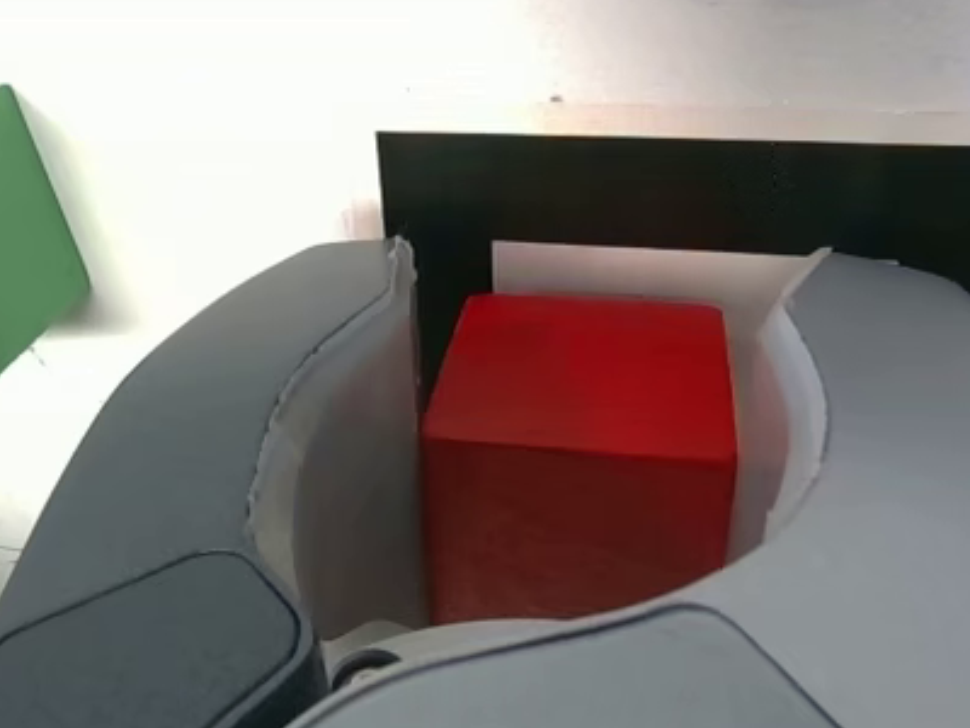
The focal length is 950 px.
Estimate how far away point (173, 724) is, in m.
0.063
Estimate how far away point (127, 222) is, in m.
0.170
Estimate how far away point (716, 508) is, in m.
0.117
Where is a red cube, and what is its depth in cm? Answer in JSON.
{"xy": [580, 442], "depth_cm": 11.8}
